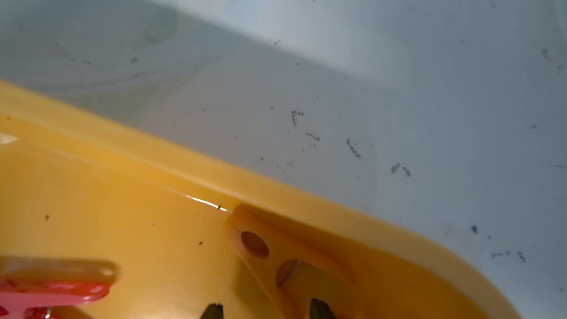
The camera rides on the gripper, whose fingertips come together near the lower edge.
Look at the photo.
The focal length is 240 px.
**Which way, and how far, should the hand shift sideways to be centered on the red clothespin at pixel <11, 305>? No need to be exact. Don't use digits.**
eleven centimetres left

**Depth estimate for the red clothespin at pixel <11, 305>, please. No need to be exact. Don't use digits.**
ten centimetres

